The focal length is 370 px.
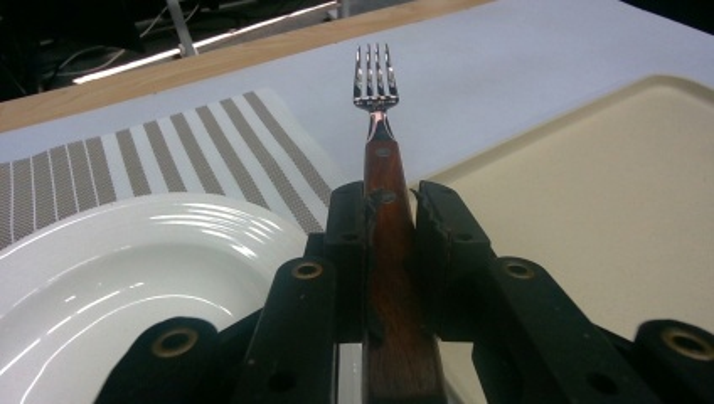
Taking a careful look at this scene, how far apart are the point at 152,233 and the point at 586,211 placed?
11.07 inches

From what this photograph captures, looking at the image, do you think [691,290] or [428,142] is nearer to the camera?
[691,290]

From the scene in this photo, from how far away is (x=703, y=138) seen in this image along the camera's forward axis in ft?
1.018

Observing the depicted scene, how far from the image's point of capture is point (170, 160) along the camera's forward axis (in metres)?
0.283

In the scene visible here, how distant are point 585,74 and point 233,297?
0.402 m

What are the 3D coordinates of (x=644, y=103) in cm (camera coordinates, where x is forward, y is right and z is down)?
(34.2, 27.3, -9.3)

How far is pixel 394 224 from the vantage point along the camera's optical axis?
0.110 m

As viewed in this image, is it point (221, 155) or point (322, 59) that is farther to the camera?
point (322, 59)

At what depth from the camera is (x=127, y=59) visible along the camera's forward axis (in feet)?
4.895

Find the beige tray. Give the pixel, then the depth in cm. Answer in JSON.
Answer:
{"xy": [607, 194], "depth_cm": 26.5}

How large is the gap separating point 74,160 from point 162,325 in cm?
29.1

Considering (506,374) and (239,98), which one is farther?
(239,98)

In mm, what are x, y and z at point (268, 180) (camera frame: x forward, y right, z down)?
(270, -64, -15)

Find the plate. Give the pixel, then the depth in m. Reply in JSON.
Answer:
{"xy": [127, 270], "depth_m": 0.200}

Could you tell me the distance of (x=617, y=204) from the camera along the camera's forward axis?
259 mm

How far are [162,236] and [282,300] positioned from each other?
0.551ft

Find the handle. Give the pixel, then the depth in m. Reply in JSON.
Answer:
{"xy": [389, 202], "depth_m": 0.123}

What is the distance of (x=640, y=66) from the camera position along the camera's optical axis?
1.290ft

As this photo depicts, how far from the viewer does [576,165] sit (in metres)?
0.284

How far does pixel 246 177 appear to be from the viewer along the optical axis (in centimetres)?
27.2
